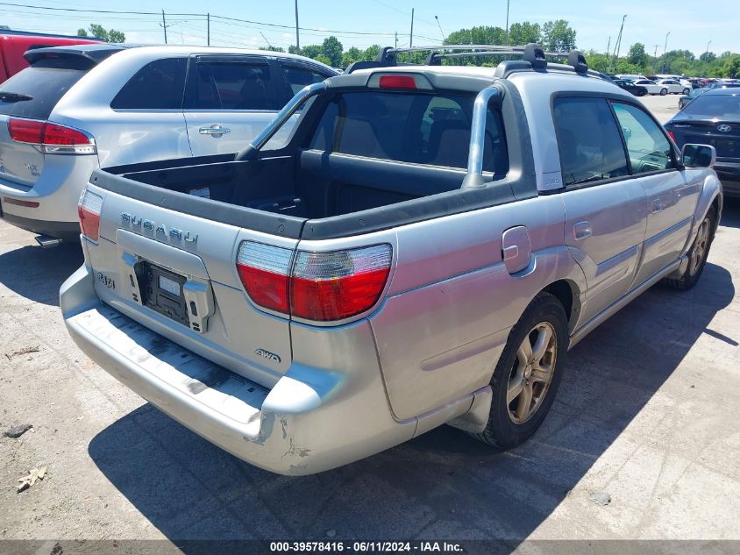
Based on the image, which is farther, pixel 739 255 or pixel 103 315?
pixel 739 255

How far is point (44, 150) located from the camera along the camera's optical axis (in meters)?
4.76

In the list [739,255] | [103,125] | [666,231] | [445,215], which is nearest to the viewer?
[445,215]

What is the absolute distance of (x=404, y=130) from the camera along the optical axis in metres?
3.32

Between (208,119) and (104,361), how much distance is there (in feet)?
12.0

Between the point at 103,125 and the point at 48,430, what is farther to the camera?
the point at 103,125

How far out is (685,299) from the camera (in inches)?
204

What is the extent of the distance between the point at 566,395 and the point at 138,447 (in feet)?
8.11

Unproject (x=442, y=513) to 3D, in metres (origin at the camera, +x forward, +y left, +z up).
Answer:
(2.54, -0.32, -1.03)

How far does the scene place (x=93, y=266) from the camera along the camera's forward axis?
2901mm

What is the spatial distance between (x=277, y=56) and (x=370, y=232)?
5.13m

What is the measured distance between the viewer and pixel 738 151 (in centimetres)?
753

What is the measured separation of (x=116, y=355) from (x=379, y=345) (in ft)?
4.22

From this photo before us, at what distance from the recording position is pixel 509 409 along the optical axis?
2925mm

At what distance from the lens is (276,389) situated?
1980mm

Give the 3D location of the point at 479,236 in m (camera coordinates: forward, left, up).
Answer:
(2.34, -0.44, 0.17)

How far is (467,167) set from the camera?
9.19 ft

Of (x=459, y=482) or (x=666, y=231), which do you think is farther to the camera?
(x=666, y=231)

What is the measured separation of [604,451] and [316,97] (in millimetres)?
2692

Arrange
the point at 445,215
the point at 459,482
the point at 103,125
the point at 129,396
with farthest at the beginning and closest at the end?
the point at 103,125, the point at 129,396, the point at 459,482, the point at 445,215

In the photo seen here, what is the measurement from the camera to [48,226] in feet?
16.0

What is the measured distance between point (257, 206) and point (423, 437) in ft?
5.67

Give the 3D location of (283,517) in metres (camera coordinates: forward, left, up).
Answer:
(2.51, 0.37, -1.04)
